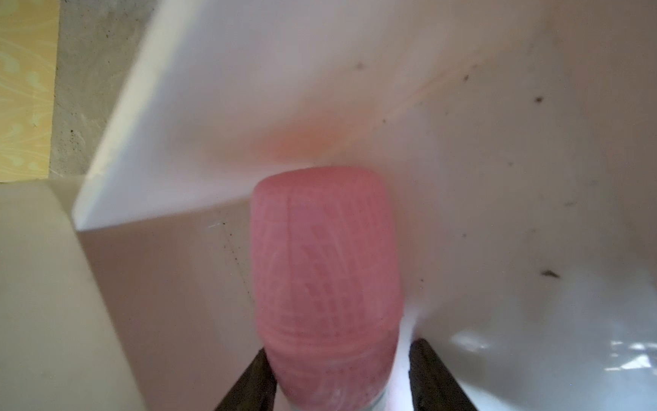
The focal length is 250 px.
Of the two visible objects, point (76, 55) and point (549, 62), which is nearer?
point (549, 62)

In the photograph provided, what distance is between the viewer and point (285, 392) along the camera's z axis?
0.078 metres

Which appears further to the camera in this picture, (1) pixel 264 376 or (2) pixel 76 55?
(2) pixel 76 55

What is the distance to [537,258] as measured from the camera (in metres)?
0.074

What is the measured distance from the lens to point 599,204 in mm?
63

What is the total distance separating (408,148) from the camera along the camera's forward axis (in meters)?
0.088

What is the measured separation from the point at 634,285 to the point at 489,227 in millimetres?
35

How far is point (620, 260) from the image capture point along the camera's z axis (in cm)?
6.3

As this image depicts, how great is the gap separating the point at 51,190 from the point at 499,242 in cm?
13.5

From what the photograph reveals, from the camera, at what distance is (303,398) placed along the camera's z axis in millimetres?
74

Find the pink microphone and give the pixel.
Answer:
[324, 263]

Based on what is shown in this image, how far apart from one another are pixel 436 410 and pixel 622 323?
0.181 ft

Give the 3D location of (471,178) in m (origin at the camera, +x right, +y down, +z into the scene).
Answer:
(0.046, -0.008, 0.079)

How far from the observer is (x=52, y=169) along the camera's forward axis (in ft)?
1.368

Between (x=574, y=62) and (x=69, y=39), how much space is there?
389 mm

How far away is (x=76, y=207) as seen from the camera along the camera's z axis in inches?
3.10

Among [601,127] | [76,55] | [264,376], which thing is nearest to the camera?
[601,127]

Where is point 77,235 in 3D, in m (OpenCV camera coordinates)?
(-0.073, 0.008, 0.078)
